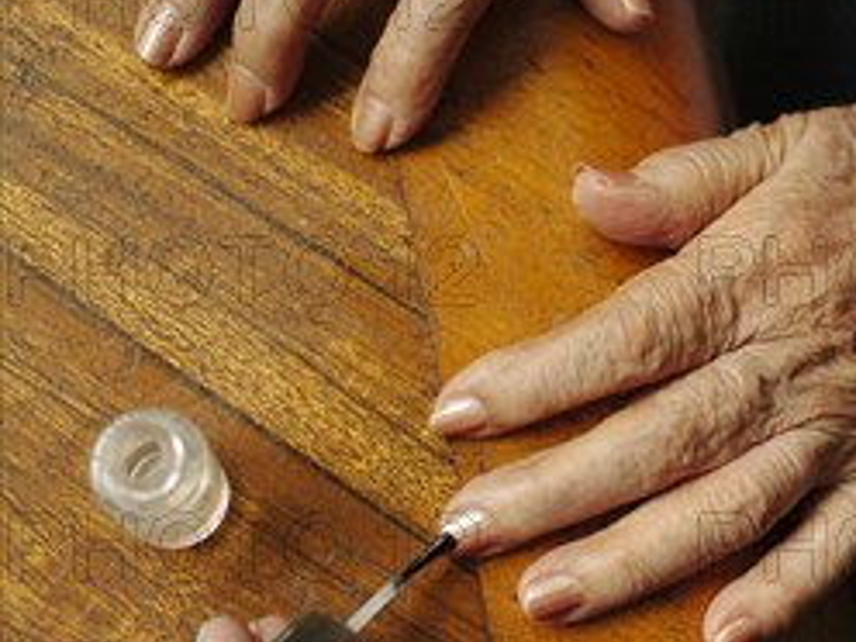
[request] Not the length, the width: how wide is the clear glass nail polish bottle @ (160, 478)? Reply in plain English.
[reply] Looks like 1.2in.
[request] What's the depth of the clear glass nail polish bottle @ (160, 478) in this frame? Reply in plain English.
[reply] That's 22.2in.
